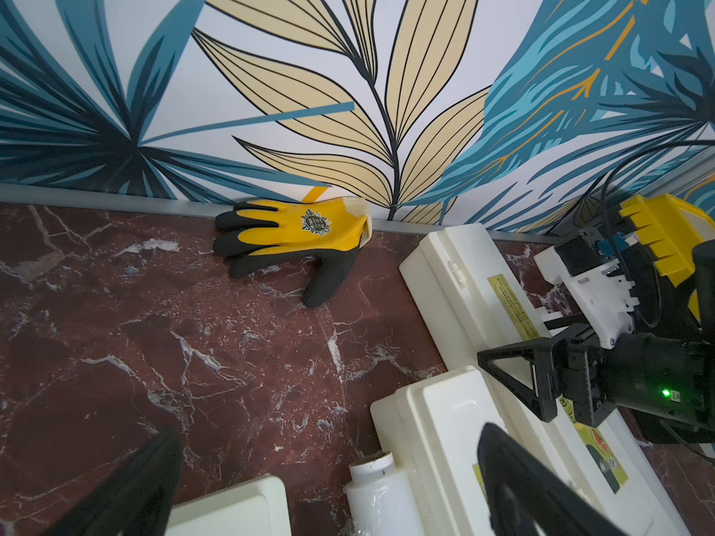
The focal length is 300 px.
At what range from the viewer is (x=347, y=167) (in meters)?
0.390

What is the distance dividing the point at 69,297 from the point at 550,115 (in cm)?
57.6

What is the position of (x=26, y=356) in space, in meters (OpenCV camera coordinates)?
(-0.257, 0.064, 0.208)

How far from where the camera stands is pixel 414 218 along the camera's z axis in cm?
53.3

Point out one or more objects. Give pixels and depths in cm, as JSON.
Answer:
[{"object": "roll", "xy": [384, 502], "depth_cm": 23.6}]

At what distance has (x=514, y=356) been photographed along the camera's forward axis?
0.299 meters

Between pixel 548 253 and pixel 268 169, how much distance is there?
304 millimetres

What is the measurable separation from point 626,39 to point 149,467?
0.531 meters

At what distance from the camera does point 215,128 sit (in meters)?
0.291

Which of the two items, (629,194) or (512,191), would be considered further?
(629,194)

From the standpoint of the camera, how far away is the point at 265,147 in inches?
12.83

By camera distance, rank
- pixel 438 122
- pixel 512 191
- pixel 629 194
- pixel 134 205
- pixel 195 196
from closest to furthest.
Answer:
1. pixel 134 205
2. pixel 195 196
3. pixel 438 122
4. pixel 512 191
5. pixel 629 194

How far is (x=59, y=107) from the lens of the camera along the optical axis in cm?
23.2

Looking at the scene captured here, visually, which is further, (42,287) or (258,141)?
(258,141)

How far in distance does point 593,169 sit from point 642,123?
8.2 centimetres

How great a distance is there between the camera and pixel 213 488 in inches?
8.97

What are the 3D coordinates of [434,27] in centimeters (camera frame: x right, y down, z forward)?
(6.8, -20.6, 28.1)

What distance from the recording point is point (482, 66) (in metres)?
0.331
